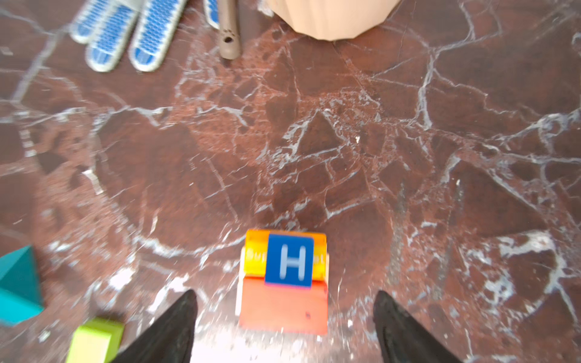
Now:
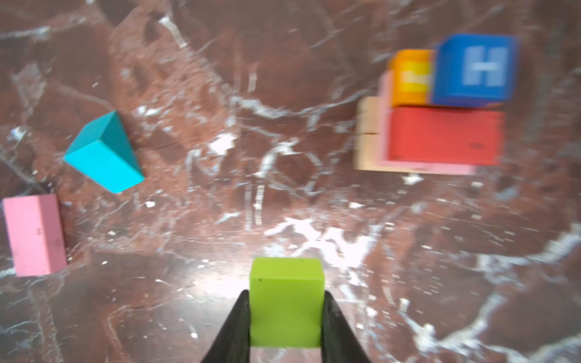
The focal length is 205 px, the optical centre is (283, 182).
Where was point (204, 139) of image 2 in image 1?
[105, 274]
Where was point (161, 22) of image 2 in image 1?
[84, 173]
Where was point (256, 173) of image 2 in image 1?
[149, 309]
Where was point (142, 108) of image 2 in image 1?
[55, 244]
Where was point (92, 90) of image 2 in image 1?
[14, 226]
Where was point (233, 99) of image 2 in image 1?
[136, 238]
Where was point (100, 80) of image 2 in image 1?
[24, 218]
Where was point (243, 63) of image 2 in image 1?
[148, 209]
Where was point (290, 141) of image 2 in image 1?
[182, 277]
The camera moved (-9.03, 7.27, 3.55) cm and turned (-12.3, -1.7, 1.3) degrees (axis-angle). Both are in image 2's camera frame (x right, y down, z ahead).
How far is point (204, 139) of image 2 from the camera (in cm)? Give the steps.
In image 1: (105, 274)
Lens distortion: small, but non-square pixels can throw off triangulation
Depth by eye ≈ 16.8 cm
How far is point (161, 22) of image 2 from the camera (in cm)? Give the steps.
In image 1: (84, 173)
Lens distortion: small, but non-square pixels can throw off triangulation
Depth by eye ≈ 16.3 cm
